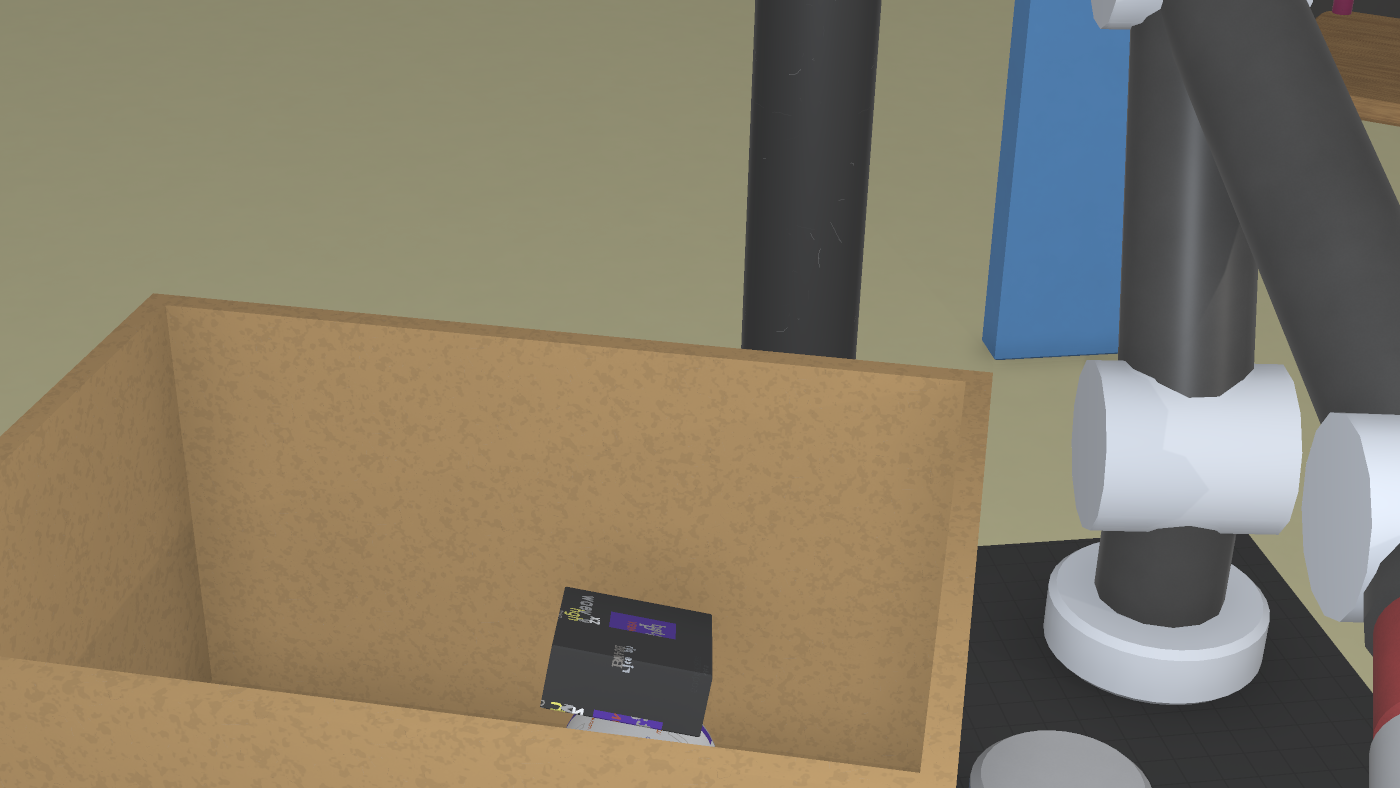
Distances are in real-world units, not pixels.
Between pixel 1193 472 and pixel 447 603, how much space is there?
1.242 ft

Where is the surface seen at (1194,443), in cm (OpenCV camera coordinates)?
(24.7, 2.5, 93.6)

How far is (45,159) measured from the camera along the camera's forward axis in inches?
135.22

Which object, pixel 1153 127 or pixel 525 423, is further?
pixel 1153 127

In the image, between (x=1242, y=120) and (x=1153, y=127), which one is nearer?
(x=1242, y=120)

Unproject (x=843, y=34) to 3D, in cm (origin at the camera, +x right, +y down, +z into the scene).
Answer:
(6.4, -16.0, 83.4)

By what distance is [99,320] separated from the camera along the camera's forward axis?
283.3cm

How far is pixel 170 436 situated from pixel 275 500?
0.196ft

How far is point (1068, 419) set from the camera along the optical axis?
8.552 feet

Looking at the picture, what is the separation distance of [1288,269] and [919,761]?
297 millimetres

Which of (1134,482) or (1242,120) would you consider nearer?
(1242,120)

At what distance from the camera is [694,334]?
282.7 centimetres

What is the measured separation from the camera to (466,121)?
12.011 feet

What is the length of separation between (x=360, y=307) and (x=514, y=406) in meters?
2.062

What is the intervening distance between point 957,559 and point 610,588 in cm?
25.9

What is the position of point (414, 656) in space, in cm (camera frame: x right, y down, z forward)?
(-14.6, 13.4, 95.8)

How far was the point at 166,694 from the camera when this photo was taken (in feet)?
2.033

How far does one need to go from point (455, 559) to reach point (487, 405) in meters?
0.090

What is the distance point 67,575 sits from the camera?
818 mm

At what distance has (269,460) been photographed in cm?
91.9

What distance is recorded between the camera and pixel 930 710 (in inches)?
24.39
